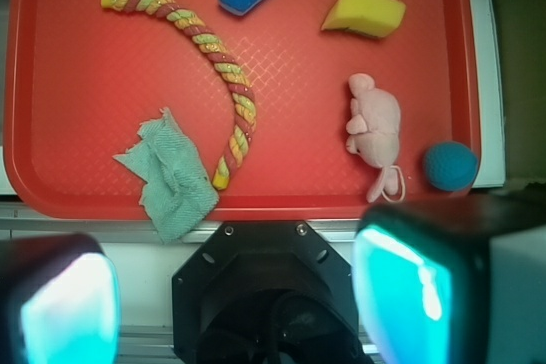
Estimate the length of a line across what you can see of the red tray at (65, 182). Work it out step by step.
Physical span ≈ 41.0 cm
Edge pixels: (7, 55), (473, 55)
Span in pixels = 473 - 7 = 466 px
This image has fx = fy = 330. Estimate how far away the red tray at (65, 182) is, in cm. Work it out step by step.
Distance from the camera = focal length · physical span / span in pixels = 330 · 41.0 / 466 = 29.0 cm
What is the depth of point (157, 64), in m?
0.286
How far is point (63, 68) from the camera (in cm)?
28.4
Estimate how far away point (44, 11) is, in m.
0.286
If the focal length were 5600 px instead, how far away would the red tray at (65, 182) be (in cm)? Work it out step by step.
Distance from the camera = focal length · physical span / span in pixels = 5600 · 41.0 / 466 = 492.7 cm
